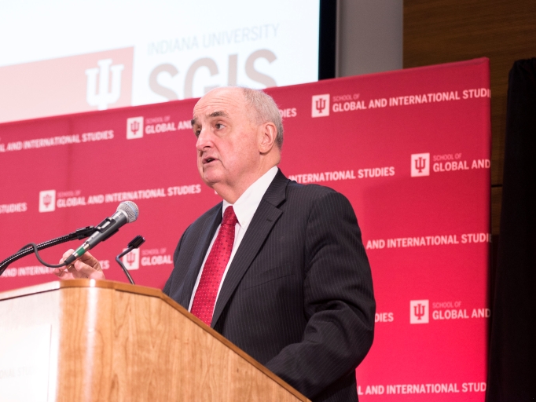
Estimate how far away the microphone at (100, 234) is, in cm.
506.2
